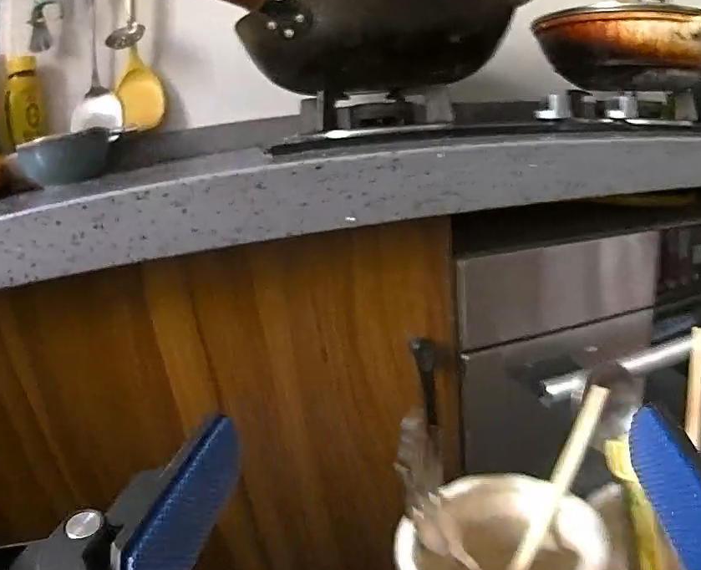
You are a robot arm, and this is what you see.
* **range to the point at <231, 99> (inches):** 32.4
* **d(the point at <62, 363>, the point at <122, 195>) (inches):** 5.4
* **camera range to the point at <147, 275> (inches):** 12.7
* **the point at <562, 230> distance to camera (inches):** 16.2
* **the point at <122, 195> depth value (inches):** 11.0
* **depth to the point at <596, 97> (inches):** 28.8
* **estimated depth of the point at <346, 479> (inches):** 15.8
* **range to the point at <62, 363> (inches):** 12.8
